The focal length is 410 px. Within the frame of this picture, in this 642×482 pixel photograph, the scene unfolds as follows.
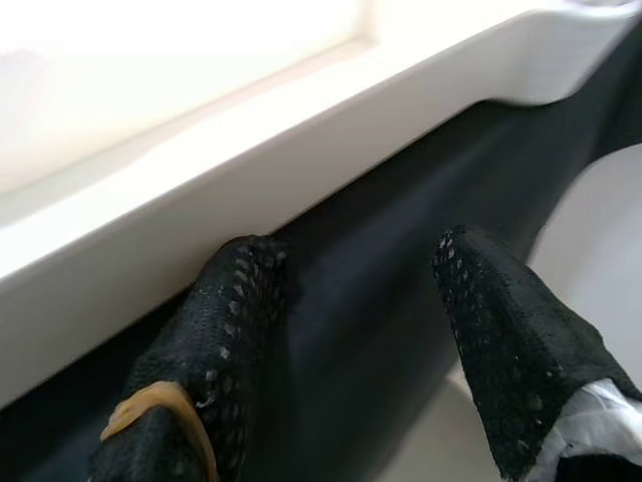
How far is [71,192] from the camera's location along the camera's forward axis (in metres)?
0.128

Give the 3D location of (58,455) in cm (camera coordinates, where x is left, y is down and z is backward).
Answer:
(4.8, 4.0, -7.4)

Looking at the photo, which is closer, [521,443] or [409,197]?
[521,443]

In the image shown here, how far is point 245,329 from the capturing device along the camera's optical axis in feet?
0.228

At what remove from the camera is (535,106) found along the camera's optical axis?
0.176 m

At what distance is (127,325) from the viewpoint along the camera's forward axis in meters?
0.088

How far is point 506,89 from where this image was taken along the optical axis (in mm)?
163

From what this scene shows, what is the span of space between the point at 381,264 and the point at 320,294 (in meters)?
0.020

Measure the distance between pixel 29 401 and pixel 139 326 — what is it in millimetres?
23

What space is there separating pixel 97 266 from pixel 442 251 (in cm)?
7.3

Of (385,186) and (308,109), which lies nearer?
(308,109)

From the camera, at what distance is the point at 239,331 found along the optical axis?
0.067 meters

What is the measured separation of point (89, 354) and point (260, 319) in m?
0.038

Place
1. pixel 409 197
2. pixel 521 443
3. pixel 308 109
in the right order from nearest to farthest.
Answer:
1. pixel 521 443
2. pixel 308 109
3. pixel 409 197

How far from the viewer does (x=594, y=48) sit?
0.155 m

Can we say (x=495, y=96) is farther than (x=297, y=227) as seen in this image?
Yes

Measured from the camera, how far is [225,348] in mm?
61

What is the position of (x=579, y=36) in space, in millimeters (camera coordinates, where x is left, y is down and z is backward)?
(-94, -72, -149)

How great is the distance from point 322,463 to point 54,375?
0.060 m

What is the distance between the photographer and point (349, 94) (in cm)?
9.8

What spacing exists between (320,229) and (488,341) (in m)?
0.058

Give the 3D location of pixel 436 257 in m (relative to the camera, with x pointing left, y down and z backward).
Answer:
(-0.029, 0.006, -0.103)

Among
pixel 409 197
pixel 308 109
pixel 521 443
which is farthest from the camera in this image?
pixel 409 197
